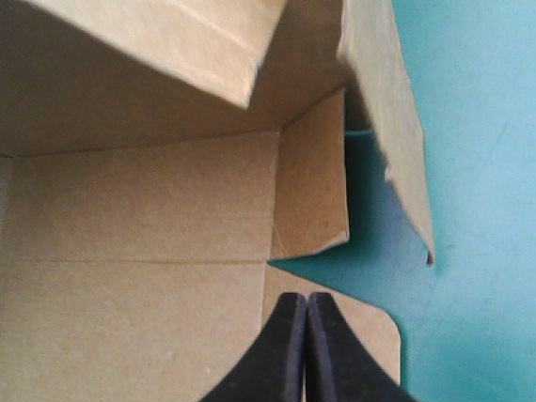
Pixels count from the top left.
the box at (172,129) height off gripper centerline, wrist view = 0.3 cm up.
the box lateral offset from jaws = 9.6 cm to the left.
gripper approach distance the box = 23.6 cm.
